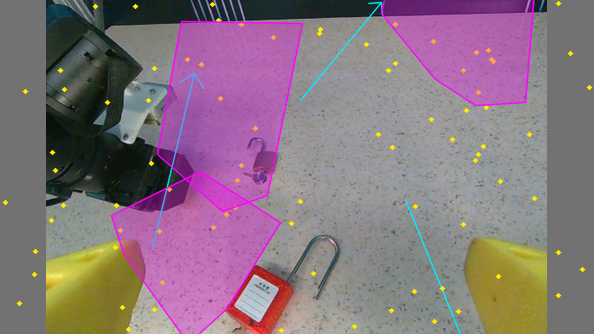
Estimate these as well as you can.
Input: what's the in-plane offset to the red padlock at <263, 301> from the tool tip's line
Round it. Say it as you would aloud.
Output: left by one inch, down by seven inches
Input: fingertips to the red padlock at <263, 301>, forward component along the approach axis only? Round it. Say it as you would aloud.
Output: five inches
